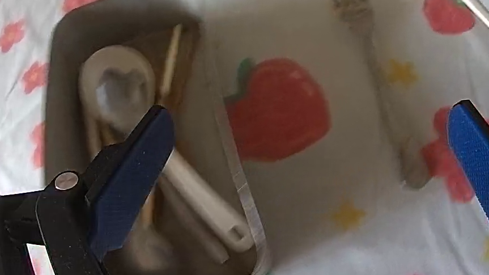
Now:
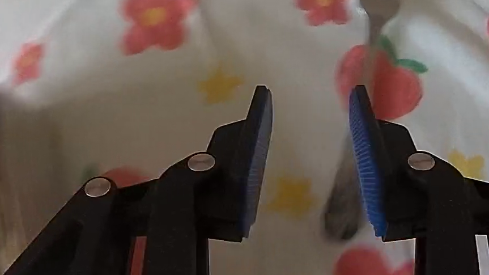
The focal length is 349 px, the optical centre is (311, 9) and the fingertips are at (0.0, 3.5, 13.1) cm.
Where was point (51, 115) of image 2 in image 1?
[208, 25]
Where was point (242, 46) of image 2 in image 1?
out of view
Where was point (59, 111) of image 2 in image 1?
[219, 23]
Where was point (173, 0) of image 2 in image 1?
out of view
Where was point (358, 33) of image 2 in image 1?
out of view
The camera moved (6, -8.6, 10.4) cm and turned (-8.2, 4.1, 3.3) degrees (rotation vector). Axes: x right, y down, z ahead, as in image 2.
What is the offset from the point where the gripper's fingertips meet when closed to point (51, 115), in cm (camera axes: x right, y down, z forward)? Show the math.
Same point in image 1: (208, 25)
Lens distortion: too large to triangulate
Depth by eye: about 16.8 cm
Right of the camera: about -16.5 cm
Down from the camera: about 6.7 cm
Offset = (right, down, depth) - fingertips = (-16.5, 6.7, 16.8) - (0.0, 3.5, 13.1) = (-16.5, 3.2, 3.7) cm
Would closing now pinch that exact spot? no
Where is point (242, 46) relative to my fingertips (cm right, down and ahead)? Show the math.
Same point in image 1: out of view, so can't triangulate
Depth by eye: about 20.0 cm
Right of the camera = (x - centre x) * depth / focal length = (242 - 311) * 20.0 / 349 = -4.0 cm
Down from the camera = (y - centre y) * depth / focal length = (46 - 9) * 20.0 / 349 = 2.1 cm
Offset = (right, down, depth) - fingertips = (-4.0, 2.1, 20.0) - (0.0, 3.5, 13.1) = (-4.0, -1.4, 6.9) cm
Would closing now pinch that exact spot? no
